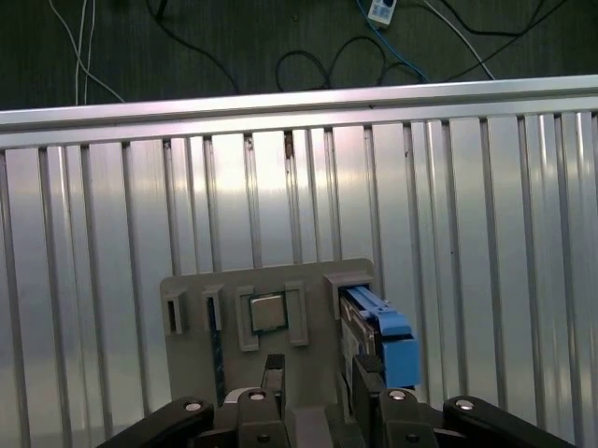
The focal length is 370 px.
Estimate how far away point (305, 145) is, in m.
0.369
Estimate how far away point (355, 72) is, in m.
1.206
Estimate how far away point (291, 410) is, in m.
0.361
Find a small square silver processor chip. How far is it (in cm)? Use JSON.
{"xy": [266, 313], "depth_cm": 35.1}
